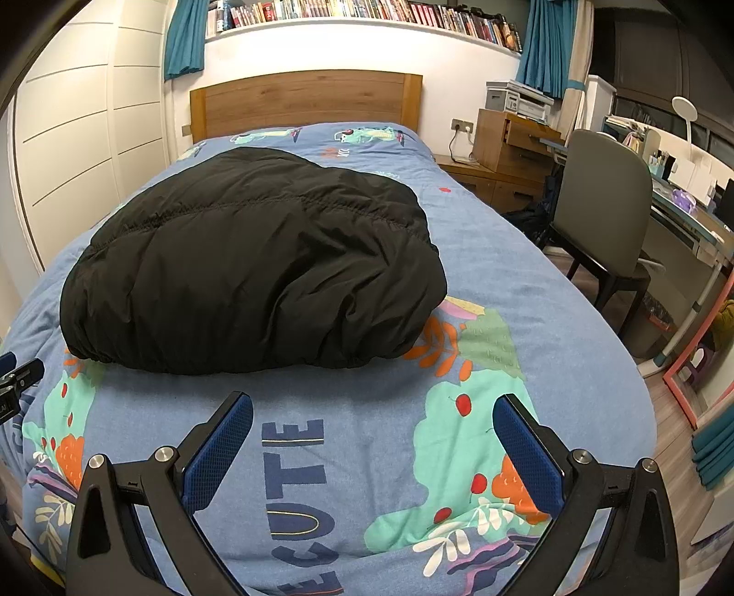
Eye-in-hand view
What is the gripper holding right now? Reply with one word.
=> Nothing
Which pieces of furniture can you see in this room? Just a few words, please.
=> Bed, chair, desk, drawers, wardrobe, bookshelf
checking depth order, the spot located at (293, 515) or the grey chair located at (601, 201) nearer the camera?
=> The spot located at (293, 515)
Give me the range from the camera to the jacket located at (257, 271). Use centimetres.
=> 20.9 cm
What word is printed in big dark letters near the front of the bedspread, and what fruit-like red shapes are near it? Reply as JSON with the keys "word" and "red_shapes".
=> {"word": "CUTE", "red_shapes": "cherries or berries"}
